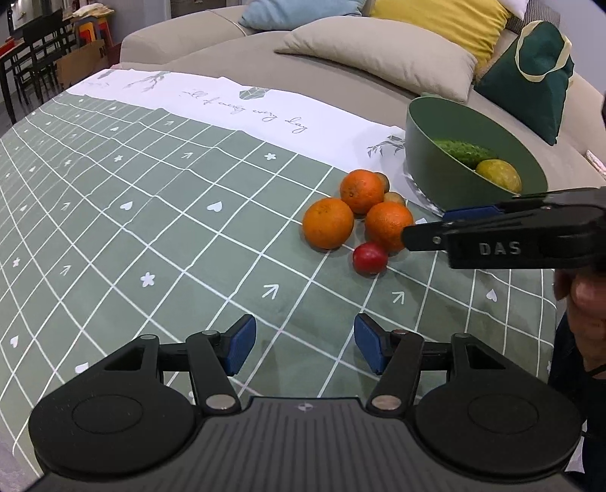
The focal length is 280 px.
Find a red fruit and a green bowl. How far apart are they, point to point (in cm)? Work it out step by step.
Red fruit: pixel (369, 257), depth ≈ 22.6 cm
Green bowl: pixel (449, 183), depth ≈ 24.3 cm
Difference across the image ≈ 11.3 cm
Depth difference = 24.3 − 22.6 = 1.7 cm
Distance = √(difference across the image² + depth difference²) = √(11.3² + 1.7²) = 11.4 cm
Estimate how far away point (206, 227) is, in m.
0.25
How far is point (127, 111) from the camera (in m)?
0.39
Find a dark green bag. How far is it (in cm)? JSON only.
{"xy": [514, 91], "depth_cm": 47.1}
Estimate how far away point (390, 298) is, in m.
0.23
